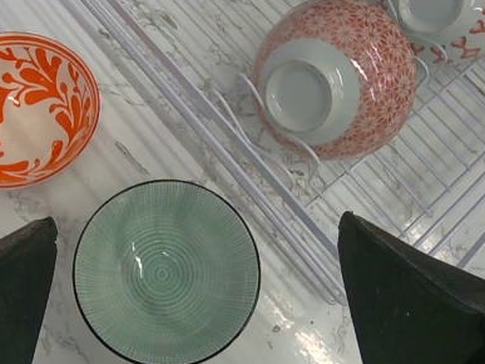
Is the green ribbed bowl @ <167, 271> on the gripper's right or left side?
left
Is the orange floral bowl @ <6, 114> located on the left relative to the gripper in this image?
yes
How far forward is the orange floral bowl @ <6, 114>, measured from the fingertips along where the gripper points? (Unit: cm) Leave out the unit.
17.9
